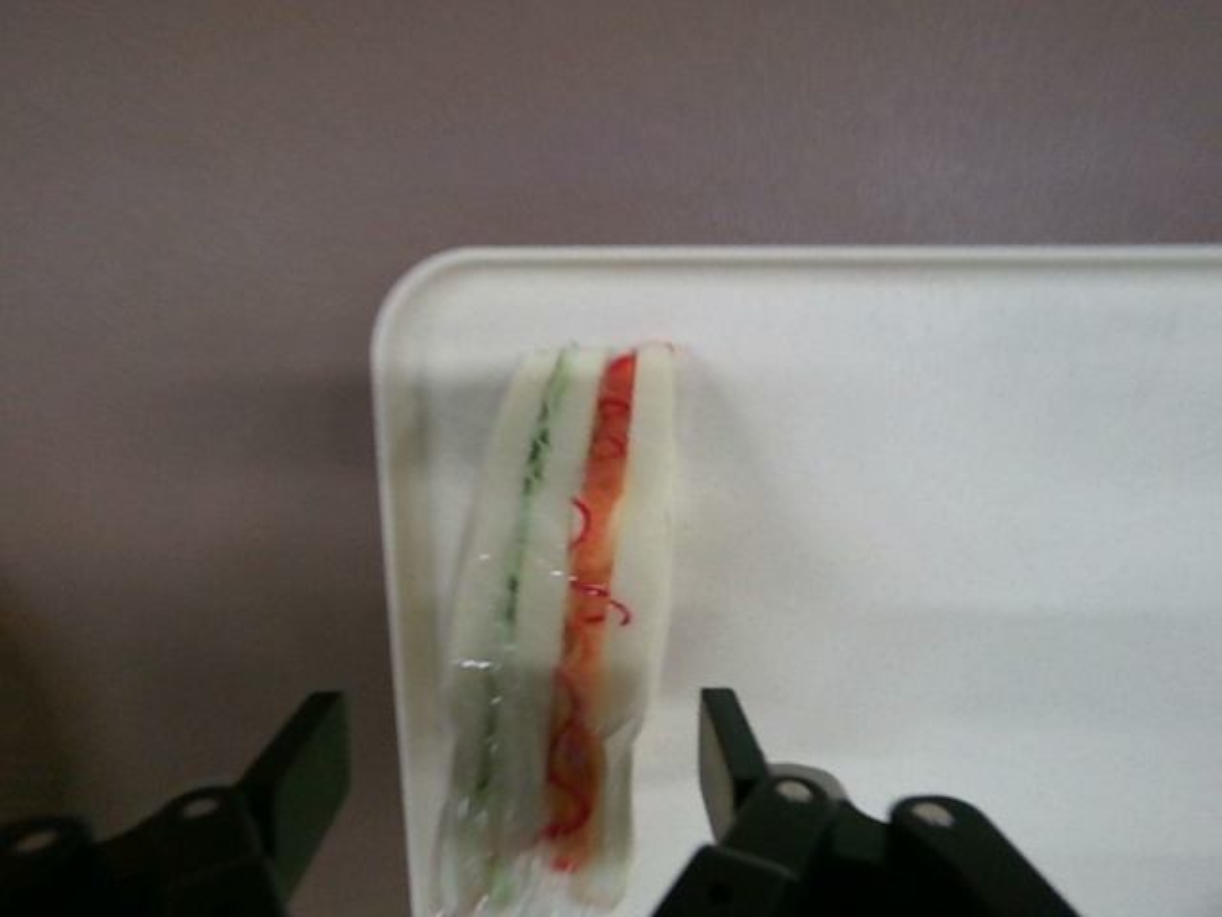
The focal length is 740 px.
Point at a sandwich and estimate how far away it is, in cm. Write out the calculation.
Position in the image: (558, 633)
Opposite edges: (452, 618), (665, 641)
Apparent size = sqrt((665 - 452)**2 + (641 - 618)**2) = 214 px
True size ~ 5.4 cm
Distance from the camera = focal length * true size / apparent size = 740 * 5.4 / 214 = 18.7 cm
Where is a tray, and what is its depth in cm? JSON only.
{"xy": [955, 537], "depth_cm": 23.1}
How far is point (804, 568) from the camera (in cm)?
23.9
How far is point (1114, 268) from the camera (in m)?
0.21
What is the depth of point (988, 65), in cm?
20.5
